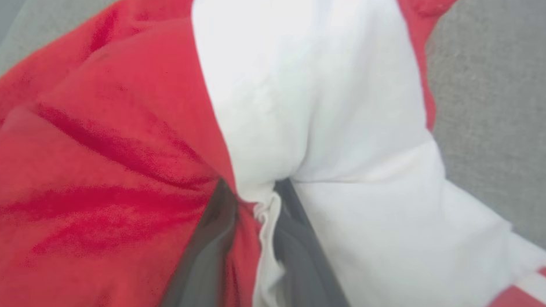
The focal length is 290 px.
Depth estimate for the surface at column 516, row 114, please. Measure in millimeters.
~130 mm.
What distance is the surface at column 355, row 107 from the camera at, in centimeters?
~8.7 cm.
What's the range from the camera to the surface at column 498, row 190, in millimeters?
~124 mm.
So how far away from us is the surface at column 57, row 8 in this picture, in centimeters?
~16.7 cm.
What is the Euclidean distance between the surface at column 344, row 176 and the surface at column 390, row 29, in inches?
~1.9 in.
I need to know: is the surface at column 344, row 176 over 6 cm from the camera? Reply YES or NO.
YES.
